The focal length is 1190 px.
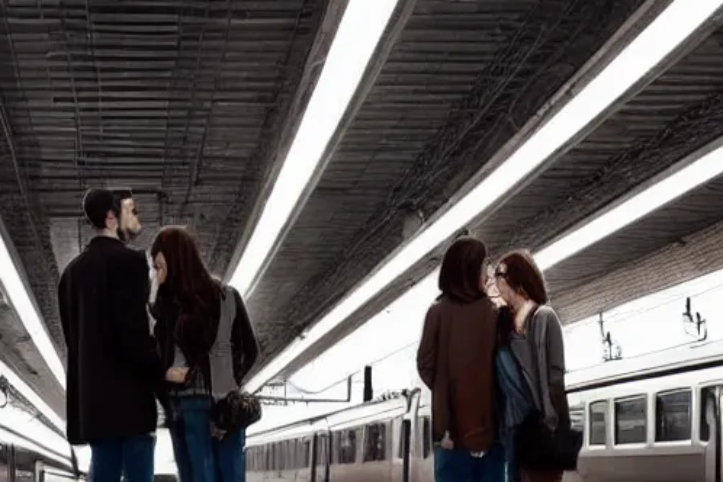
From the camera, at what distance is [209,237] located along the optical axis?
18.5 meters

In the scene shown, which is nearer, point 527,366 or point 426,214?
point 527,366

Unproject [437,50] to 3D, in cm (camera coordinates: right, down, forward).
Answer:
(69, -173, 1091)

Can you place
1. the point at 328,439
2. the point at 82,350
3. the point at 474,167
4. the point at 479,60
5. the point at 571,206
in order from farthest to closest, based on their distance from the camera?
the point at 328,439 → the point at 571,206 → the point at 474,167 → the point at 479,60 → the point at 82,350

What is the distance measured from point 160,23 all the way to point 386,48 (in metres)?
2.36

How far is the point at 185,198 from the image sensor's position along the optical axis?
16.0m

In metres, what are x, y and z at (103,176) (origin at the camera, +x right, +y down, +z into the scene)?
(-3.20, -0.80, 14.66)

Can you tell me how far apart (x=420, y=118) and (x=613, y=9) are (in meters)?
3.39

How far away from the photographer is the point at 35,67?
1096 cm

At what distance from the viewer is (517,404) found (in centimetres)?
484

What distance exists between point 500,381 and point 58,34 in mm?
6539

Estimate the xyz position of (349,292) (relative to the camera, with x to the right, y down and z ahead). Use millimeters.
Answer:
(-195, 811, 18685)

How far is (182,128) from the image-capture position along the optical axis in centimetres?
1301

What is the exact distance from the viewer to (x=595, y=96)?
9820mm

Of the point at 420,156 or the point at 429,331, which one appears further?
the point at 420,156

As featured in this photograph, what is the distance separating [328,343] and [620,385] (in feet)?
26.1

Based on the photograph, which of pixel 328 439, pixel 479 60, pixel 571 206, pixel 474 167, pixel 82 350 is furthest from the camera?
pixel 328 439

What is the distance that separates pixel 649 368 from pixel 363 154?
6.97 meters

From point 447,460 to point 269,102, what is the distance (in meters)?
7.60

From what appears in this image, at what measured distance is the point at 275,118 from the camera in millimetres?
12483

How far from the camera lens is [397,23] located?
8.32 meters

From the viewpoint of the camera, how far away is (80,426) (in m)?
4.70

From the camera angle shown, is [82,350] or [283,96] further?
[283,96]
